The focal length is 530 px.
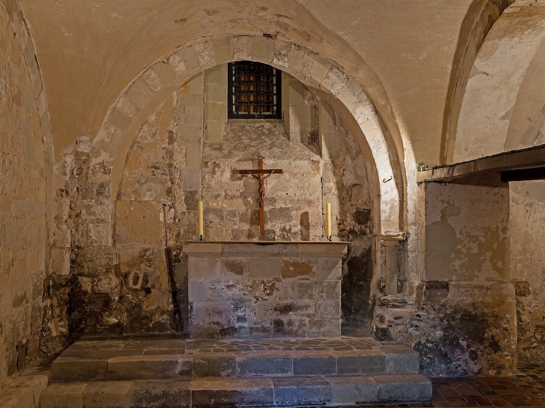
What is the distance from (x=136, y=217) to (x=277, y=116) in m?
2.29

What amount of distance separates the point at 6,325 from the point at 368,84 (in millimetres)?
4158

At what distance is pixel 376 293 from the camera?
19.7ft

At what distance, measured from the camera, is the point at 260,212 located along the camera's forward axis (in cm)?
654

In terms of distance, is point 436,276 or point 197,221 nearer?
point 436,276

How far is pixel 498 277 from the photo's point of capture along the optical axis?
535 cm

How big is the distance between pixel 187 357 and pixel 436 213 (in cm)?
278

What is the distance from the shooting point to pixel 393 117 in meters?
5.45

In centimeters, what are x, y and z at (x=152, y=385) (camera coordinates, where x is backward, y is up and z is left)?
(-451, -154, 101)

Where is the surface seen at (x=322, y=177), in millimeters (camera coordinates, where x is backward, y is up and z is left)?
(-6675, 329, -619)

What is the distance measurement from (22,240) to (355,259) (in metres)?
3.74

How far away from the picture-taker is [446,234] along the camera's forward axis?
5.33m

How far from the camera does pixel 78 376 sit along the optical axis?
466 cm

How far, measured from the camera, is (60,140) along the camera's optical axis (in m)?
5.48

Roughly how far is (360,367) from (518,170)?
2.38 m

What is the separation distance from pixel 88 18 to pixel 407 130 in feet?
10.5

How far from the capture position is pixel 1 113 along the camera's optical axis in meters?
4.18

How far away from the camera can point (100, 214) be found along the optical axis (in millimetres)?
5730

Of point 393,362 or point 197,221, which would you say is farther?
point 197,221

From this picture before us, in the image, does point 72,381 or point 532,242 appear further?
point 532,242

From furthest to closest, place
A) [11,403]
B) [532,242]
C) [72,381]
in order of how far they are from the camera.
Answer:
[532,242] → [72,381] → [11,403]

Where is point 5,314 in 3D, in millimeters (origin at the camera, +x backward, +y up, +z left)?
(-4307, -898, 2159)

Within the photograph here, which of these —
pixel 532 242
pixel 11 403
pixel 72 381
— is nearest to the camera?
pixel 11 403
